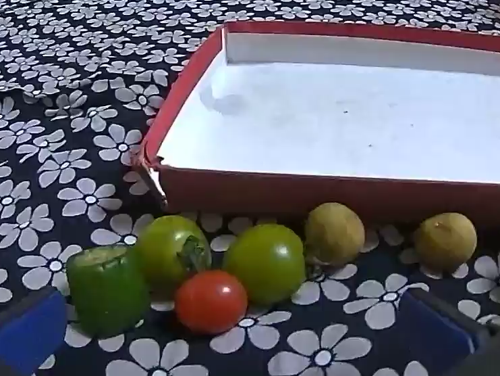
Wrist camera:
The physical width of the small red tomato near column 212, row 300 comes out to 1.1 inches.
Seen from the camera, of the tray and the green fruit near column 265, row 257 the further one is the tray.
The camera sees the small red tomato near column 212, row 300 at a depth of 7.3 inches.
